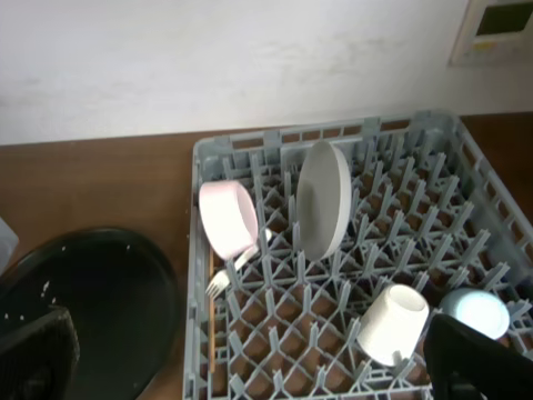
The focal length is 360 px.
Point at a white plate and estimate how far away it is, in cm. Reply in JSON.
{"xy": [323, 181], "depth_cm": 56.3}
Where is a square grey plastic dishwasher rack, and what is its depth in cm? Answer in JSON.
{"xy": [432, 255], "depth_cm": 56.7}
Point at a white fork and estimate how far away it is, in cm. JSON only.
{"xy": [220, 282], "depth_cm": 57.3}
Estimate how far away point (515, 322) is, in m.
0.510
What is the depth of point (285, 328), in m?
0.547
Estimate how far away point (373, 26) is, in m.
0.662
